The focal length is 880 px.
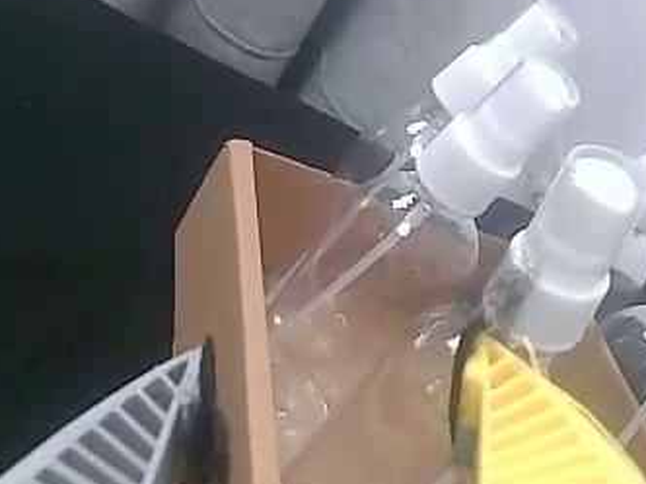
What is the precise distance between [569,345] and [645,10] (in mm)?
1462

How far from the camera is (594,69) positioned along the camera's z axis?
1.587m

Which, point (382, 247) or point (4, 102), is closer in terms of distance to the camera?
point (382, 247)

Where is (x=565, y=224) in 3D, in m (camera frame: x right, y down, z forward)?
(0.046, -0.003, 0.167)

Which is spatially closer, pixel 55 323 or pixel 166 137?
pixel 55 323

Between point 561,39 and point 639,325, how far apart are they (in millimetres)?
102

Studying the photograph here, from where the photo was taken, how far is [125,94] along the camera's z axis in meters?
0.373

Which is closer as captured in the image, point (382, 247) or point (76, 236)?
point (382, 247)

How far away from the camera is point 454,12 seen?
0.600m

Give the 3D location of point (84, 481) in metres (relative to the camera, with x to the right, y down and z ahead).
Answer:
(-0.027, 0.027, 0.102)

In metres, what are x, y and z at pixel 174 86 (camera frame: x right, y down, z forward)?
(-0.068, -0.071, 0.396)

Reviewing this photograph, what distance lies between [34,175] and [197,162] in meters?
0.075

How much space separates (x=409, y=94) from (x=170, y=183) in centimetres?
31.7

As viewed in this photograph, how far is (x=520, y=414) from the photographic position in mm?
122

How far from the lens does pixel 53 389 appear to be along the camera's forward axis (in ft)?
0.838

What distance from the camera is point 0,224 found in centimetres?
28.8

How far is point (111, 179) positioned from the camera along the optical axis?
331 millimetres

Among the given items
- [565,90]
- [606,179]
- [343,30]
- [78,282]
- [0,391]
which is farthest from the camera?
[343,30]

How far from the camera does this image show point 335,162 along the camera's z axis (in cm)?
42.0

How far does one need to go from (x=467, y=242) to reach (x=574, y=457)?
0.394ft

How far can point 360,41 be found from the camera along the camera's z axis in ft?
2.000

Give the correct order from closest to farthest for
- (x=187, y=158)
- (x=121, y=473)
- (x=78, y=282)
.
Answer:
(x=121, y=473)
(x=78, y=282)
(x=187, y=158)
